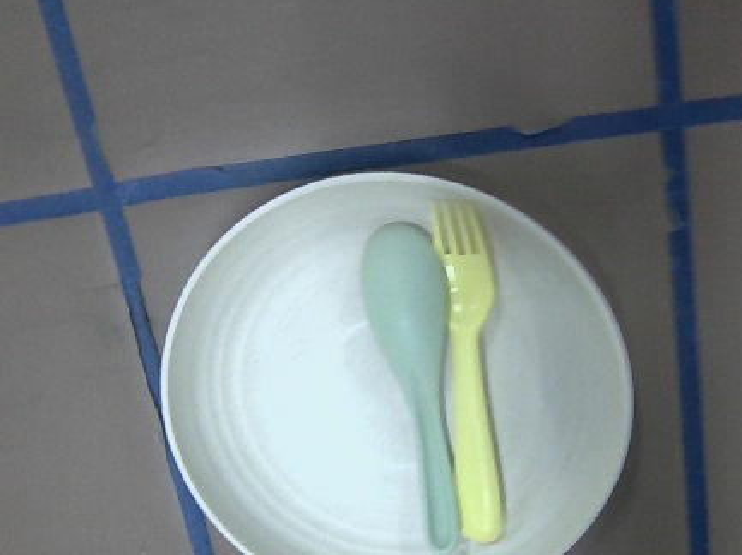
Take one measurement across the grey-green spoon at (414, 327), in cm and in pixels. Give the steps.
True span: about 12.1 cm
Edges: (389, 225), (455, 490)
Apparent span = sqrt((455 - 389)^2 + (490 - 225)^2) = 273 px
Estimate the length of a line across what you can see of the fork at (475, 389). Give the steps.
True span: about 15.2 cm
Edges: (458, 203), (489, 542)
Apparent span = sqrt((489 - 458)^2 + (542 - 203)^2) = 340 px
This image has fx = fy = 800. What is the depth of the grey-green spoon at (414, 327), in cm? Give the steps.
Depth = focal length * true span / apparent span = 800 * 12.1 / 273 = 35.5 cm
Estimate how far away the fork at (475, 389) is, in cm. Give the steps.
Depth = focal length * true span / apparent span = 800 * 15.2 / 340 = 35.8 cm
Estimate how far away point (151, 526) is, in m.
0.389
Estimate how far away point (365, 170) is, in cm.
33.4
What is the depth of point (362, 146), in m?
0.331
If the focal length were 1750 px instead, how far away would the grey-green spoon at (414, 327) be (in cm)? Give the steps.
Depth = focal length * true span / apparent span = 1750 * 12.1 / 273 = 77.6 cm
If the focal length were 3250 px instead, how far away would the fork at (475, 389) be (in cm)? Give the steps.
Depth = focal length * true span / apparent span = 3250 * 15.2 / 340 = 145.3 cm
